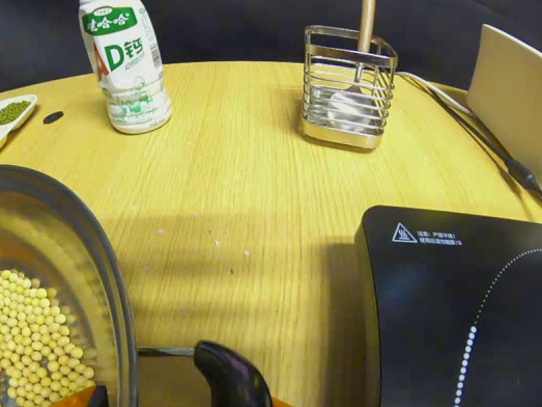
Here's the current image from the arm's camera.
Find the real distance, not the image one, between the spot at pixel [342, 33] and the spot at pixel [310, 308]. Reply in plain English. 0.31 metres or so.
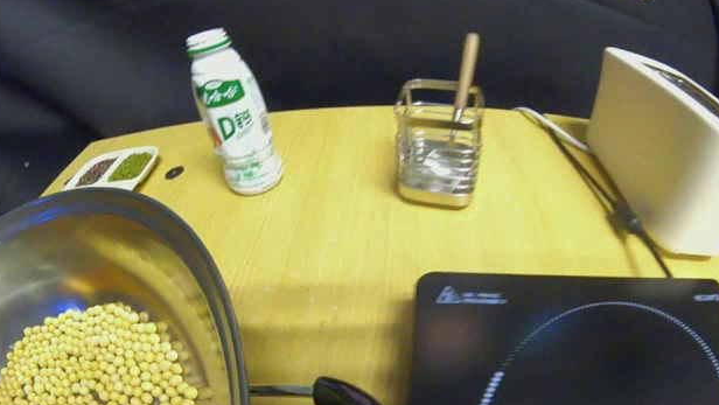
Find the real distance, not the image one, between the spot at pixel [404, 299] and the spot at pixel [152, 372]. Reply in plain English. 0.19 metres or so.
